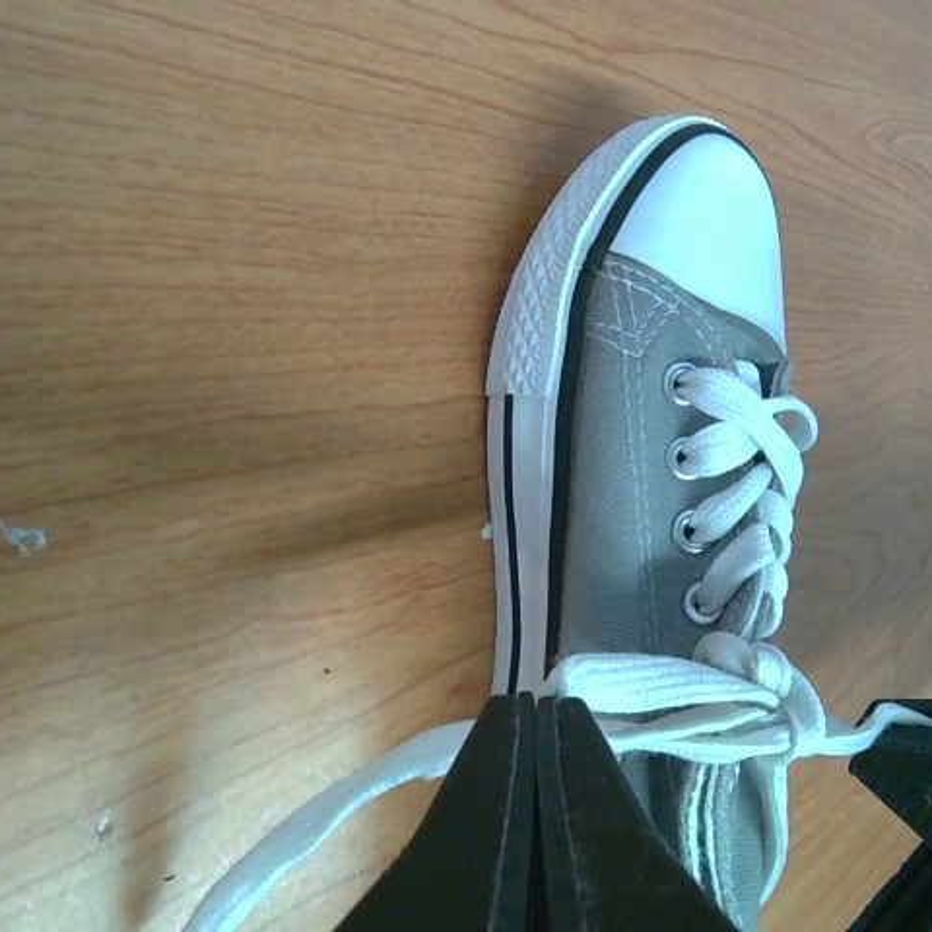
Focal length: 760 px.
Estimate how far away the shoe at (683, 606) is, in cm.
16.9
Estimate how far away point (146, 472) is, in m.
0.13
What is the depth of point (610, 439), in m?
0.16
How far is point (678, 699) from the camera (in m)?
0.12
